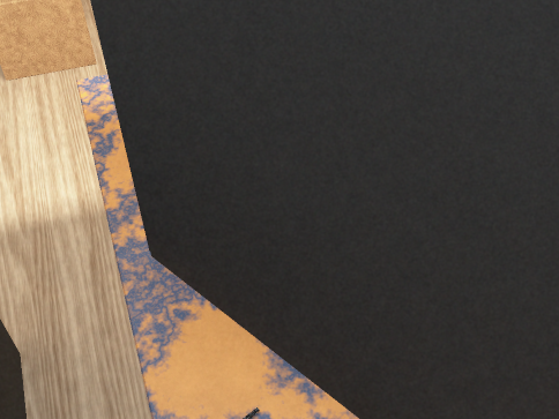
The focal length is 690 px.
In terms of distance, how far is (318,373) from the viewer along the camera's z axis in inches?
28.55

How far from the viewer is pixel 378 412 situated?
0.68m

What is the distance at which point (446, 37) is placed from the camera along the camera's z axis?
35.8 cm

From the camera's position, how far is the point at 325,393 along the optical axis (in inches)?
29.17

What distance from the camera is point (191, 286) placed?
830mm

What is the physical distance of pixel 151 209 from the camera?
77.1 cm

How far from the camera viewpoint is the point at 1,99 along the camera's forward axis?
7.008ft

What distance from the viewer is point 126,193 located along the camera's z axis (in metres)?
0.93
